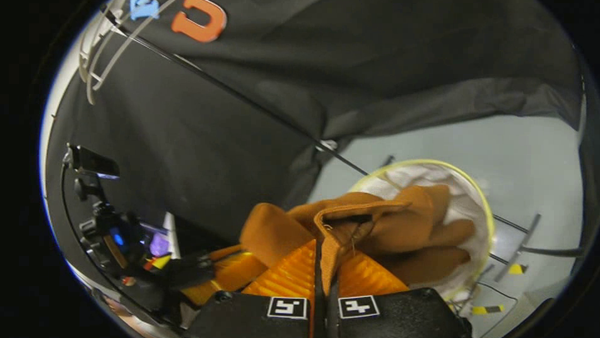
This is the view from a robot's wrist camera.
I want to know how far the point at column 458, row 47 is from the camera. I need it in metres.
0.396 metres
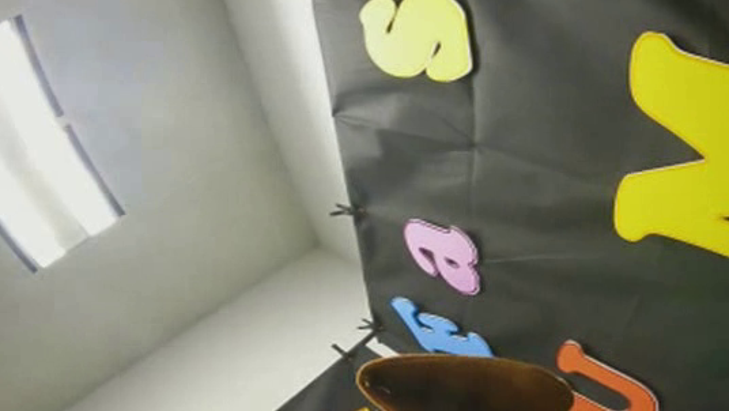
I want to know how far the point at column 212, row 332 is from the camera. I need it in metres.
2.190 metres
